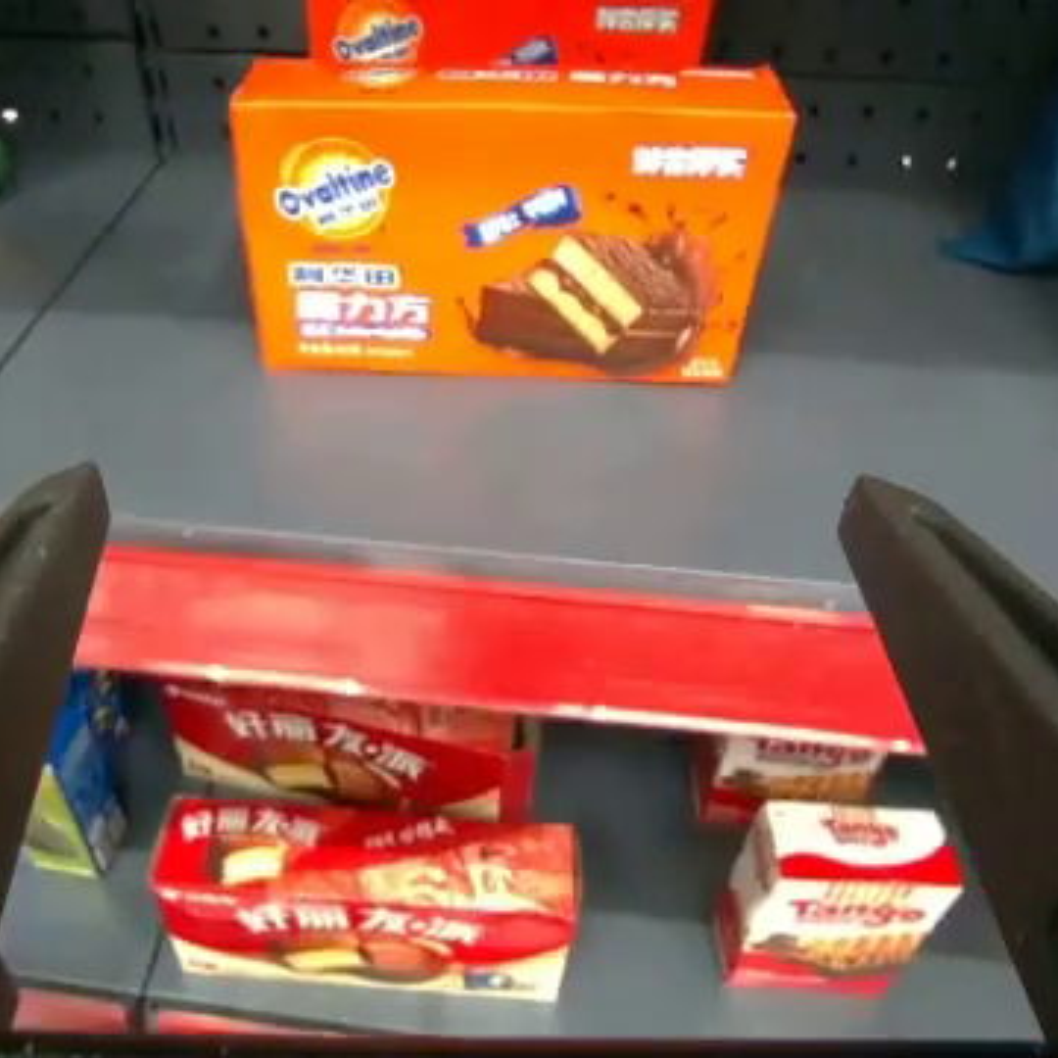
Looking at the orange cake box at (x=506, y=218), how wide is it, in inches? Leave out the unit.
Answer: 4.1
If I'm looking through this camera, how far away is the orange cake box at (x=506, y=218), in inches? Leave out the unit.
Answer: 12.5
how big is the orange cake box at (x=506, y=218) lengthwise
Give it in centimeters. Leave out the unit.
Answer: 17.5
